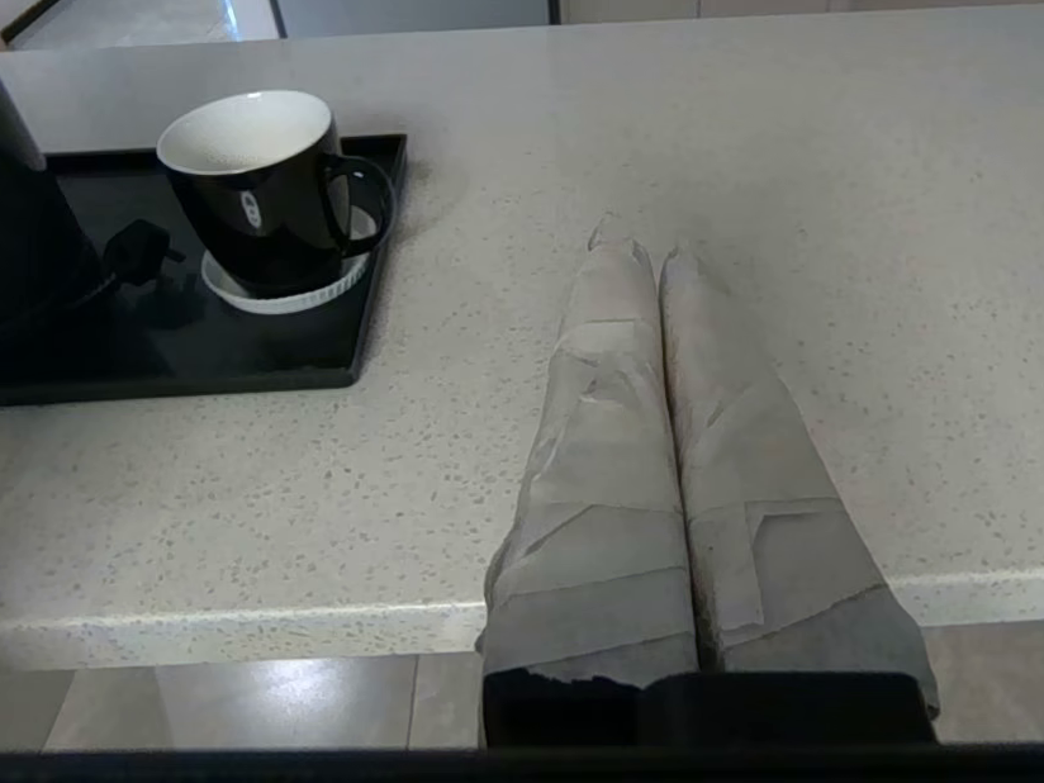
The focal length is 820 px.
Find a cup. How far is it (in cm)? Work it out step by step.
Location: (235, 183)
Endpoints: (203, 242), (336, 134)
Size in pixels = √((336 − 203)² + (242 − 134)²) = 171 px
True size ≈ 9.0 cm
Depth = focal length × true size / size in pixels = 820 × 9.0 / 171 = 43.2 cm
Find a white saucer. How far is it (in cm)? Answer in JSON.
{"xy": [292, 303], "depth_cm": 44.3}
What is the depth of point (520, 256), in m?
0.475
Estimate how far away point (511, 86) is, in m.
0.622
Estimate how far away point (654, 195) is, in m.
0.517
